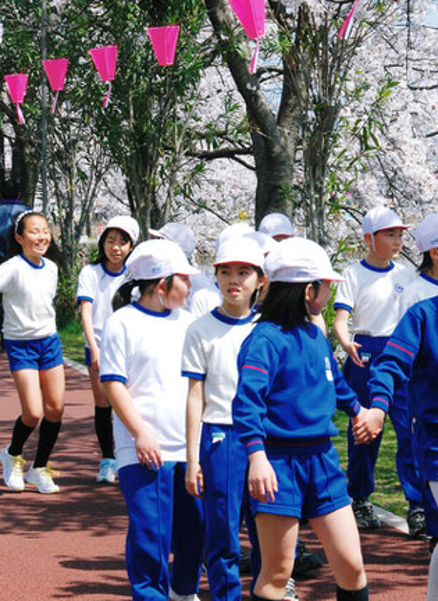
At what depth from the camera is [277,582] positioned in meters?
4.63

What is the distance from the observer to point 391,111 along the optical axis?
66.3 ft

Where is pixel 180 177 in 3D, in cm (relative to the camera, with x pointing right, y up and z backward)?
(-63, 199, -2033)

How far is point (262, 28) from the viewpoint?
11.3 m

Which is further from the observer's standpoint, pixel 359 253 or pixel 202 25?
pixel 359 253

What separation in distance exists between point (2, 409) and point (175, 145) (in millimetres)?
6368

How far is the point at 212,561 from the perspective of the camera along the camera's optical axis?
17.1ft

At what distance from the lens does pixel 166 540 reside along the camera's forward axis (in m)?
5.38

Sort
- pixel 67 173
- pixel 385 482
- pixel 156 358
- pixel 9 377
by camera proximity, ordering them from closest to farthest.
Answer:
pixel 156 358, pixel 385 482, pixel 9 377, pixel 67 173

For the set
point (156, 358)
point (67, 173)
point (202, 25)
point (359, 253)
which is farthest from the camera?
point (359, 253)

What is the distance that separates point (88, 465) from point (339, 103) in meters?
5.04

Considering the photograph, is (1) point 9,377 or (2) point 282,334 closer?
(2) point 282,334

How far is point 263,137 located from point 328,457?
9.46 metres

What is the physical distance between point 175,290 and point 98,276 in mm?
2688

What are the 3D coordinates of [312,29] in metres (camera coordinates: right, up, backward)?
(0.92, 2.65, -12.27)

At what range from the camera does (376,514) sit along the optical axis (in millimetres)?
7885

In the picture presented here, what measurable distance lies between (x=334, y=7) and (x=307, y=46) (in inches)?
18.8

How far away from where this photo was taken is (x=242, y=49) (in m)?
13.8

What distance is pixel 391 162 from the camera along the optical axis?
20413 millimetres

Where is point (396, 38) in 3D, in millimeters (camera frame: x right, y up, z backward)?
(2896, 4261, -20344)

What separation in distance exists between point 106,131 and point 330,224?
4.38 meters

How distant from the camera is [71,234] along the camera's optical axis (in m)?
21.8

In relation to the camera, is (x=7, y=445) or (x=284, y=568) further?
(x=7, y=445)
